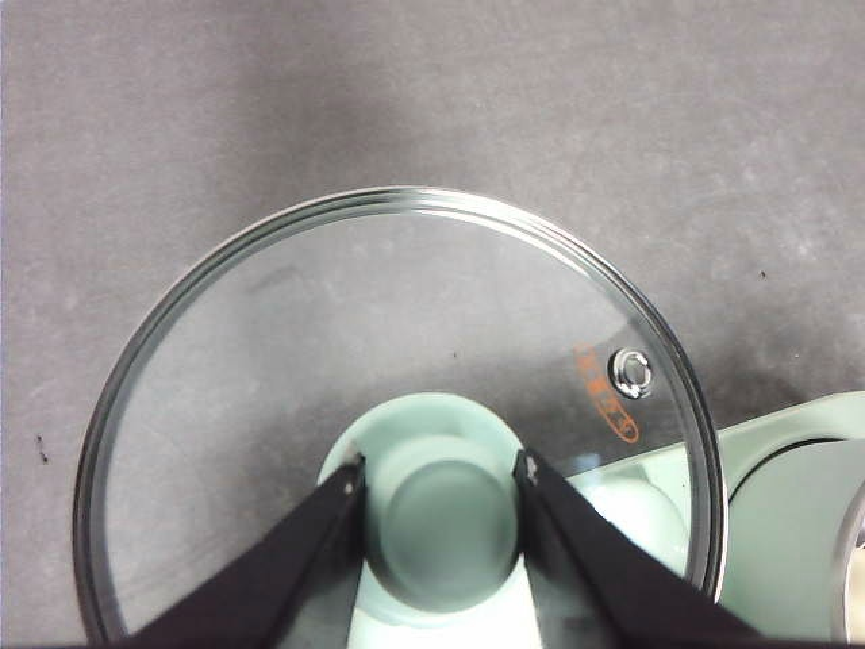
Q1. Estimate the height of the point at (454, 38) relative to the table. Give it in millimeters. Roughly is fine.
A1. approx. 0 millimeters

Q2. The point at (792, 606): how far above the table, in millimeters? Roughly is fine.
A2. approx. 117 millimeters

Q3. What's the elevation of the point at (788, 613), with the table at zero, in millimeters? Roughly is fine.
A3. approx. 114 millimeters

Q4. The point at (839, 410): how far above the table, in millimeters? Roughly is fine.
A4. approx. 46 millimeters

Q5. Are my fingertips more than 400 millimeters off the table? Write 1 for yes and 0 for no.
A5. 0

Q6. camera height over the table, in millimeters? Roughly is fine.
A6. approx. 370 millimeters

